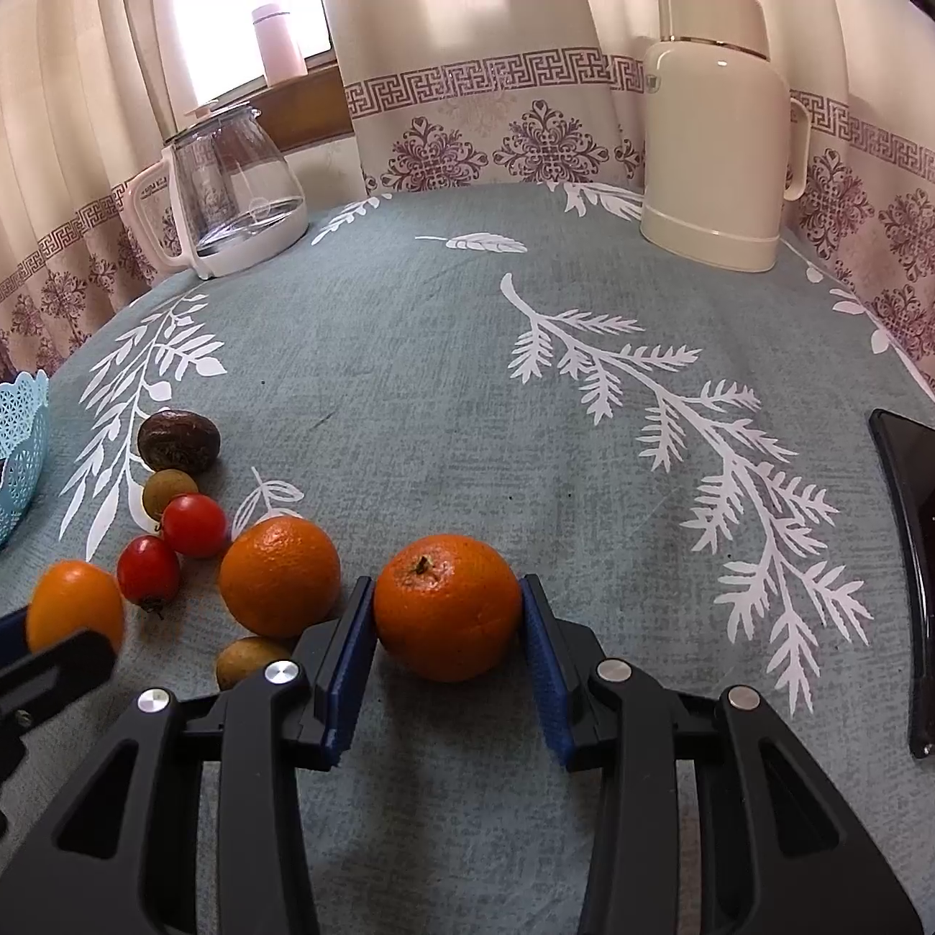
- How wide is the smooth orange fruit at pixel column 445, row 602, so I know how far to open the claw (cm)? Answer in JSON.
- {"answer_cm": 4}
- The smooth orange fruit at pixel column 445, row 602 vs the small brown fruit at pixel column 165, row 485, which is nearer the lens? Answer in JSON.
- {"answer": "smooth orange fruit"}
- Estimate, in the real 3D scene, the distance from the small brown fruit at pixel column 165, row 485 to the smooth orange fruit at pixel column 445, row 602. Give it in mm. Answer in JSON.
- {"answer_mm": 140}
